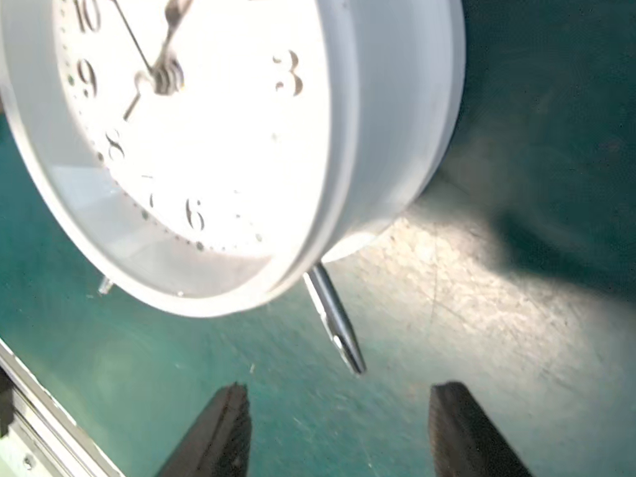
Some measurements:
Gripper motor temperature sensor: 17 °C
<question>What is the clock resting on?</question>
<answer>A dark green surface</answer>
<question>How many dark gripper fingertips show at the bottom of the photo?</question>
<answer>Two</answer>
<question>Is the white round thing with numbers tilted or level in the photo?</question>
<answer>Tilted</answer>
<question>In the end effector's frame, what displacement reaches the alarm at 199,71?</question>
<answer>Left by 2.9 cm, up by 6.7 cm, forward by 2.7 cm</answer>
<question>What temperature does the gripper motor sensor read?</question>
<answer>The gripper motor sensor reads 17 °C.</answer>
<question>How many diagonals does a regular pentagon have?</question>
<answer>A regular pentagon has five diagonals.</answer>
